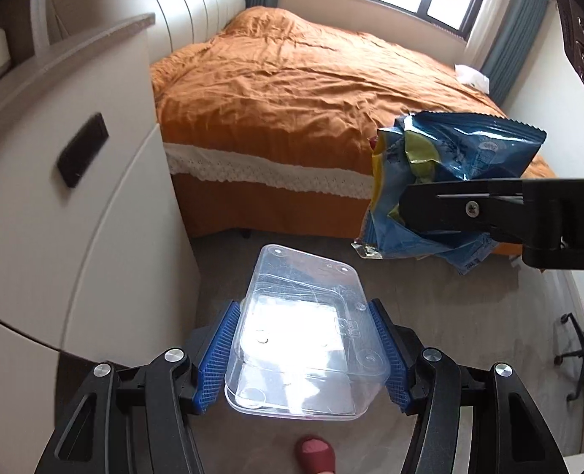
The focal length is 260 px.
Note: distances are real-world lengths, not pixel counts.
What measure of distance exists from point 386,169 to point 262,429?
0.773 meters

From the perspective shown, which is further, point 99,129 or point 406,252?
point 99,129

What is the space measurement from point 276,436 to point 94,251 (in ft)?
2.286

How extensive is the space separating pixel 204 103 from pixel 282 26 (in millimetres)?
964

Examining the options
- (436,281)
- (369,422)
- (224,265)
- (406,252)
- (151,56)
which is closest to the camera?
(406,252)

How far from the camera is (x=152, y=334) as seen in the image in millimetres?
363

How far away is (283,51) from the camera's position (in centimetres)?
83.6

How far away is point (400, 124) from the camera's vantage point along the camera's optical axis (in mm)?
110

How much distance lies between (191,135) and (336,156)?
1.095 feet

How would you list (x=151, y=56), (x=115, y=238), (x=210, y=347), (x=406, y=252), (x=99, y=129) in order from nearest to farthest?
(x=210, y=347) < (x=406, y=252) < (x=99, y=129) < (x=115, y=238) < (x=151, y=56)

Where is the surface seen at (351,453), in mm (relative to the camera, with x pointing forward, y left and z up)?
(567, -175, -659)

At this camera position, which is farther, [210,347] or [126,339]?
[126,339]

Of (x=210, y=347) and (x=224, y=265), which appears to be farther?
(x=224, y=265)

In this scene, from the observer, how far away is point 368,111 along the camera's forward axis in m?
0.620

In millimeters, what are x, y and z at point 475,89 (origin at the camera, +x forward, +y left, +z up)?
(1330, -1351, 1116)

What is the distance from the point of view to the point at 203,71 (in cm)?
63.7

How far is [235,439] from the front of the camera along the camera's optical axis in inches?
22.28

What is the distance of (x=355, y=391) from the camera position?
86mm

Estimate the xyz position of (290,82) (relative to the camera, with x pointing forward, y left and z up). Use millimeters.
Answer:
(662, 7, 450)

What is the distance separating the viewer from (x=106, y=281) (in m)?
0.231

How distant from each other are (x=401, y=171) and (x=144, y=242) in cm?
35.3

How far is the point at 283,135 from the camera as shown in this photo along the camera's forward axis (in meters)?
0.544

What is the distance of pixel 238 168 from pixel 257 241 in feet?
1.357
